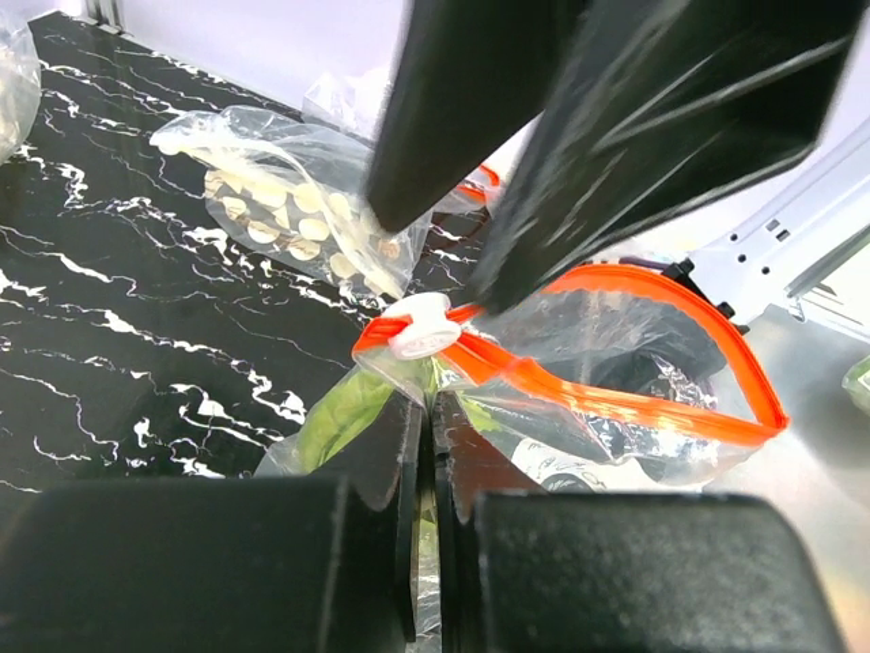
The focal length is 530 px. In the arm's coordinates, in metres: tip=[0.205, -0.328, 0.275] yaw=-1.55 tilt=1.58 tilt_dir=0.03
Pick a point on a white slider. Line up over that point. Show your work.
White slider: at (419, 331)
Going straight down, the gripper lands at: (430, 400)
Offset right in the picture ≈ -0.012 m
Offset up in the picture ≈ -0.008 m (measured parallel to the ground, though from here the point appears above the landing spot)
Picture right, in the arm's axes = (cos(yaw), sin(yaw)) = (cos(-1.55), sin(-1.55)) = (0.021, -1.000)
Picture up, in the arm's axes = (-sin(yaw), cos(yaw)) = (1.000, 0.021)
Move = offset right × picture right + offset up × picture up = -0.012 × (0.021, -1.000) + (-0.008) × (1.000, 0.021) = (-0.008, 0.012) m
New position = tip + move = (0.205, -0.328) + (-0.008, 0.012) = (0.197, -0.316) m
Distance to move = √((-0.008)² + 0.012²) = 0.014 m
Lined up to begin with (within 0.02 m)? 0.014 < 0.02, so yes
